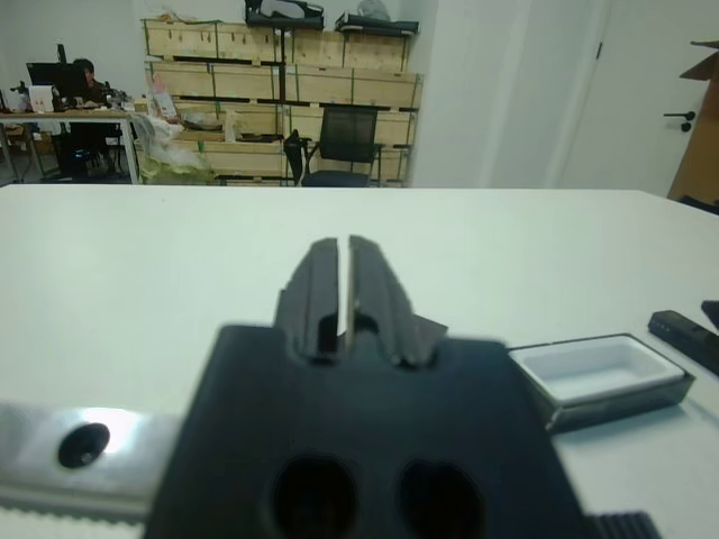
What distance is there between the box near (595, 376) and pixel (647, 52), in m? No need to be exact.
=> 2.63 m
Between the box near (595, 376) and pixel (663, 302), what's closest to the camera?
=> the box near (595, 376)
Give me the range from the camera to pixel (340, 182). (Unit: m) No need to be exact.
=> 2.11 m
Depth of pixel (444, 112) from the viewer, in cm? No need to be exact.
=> 226 cm
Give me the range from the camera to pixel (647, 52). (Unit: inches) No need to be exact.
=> 72 in
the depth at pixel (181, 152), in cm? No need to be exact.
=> 224 cm
